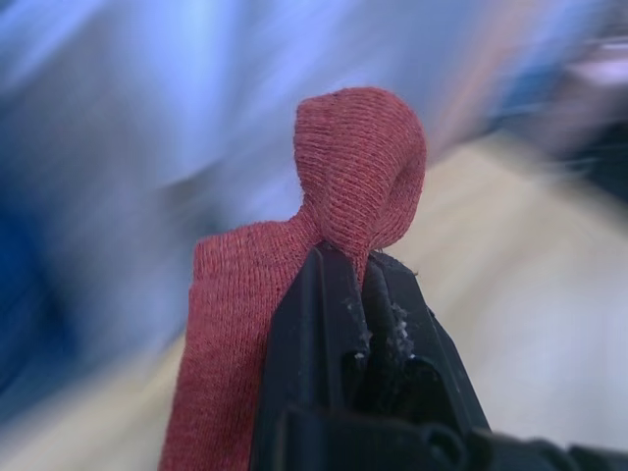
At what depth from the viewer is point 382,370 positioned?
0.06m

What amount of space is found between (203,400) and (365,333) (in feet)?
0.14

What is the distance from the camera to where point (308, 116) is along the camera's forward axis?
0.10 m

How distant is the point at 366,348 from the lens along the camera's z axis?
0.203 ft

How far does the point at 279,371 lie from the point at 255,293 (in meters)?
0.04

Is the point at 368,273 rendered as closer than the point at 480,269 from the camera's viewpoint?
Yes

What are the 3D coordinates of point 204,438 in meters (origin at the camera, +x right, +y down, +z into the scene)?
(-0.023, 0.043, 0.081)

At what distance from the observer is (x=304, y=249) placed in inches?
3.84

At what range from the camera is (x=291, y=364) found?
60 millimetres

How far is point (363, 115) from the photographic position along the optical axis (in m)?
0.09

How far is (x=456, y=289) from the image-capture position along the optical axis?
289 mm

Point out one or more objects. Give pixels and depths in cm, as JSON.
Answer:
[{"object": "rust-red sock", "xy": [358, 168], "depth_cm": 9.0}]

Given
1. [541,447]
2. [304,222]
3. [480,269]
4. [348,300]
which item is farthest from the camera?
[480,269]

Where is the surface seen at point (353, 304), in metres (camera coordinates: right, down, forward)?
(0.007, 0.013, 0.071)

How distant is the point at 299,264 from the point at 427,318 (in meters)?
0.04

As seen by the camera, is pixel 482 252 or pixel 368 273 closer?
pixel 368 273

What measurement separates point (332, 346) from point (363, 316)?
0.01 m

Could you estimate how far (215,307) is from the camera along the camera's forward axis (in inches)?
3.75
